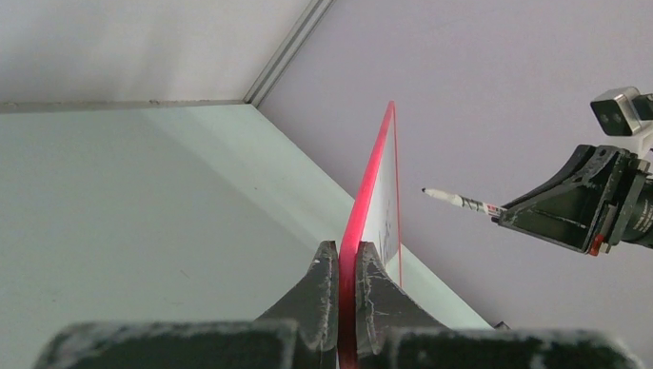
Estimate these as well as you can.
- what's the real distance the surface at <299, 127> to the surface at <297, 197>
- 245 mm.
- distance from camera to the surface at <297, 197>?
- 700 mm.
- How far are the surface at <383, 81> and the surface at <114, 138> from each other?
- 505 mm.
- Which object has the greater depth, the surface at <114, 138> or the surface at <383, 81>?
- The surface at <383, 81>.
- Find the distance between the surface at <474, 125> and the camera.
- 782 mm.
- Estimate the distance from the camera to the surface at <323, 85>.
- 865 mm.
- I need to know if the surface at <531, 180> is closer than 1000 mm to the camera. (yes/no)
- Yes.
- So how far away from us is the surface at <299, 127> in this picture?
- 898 mm.
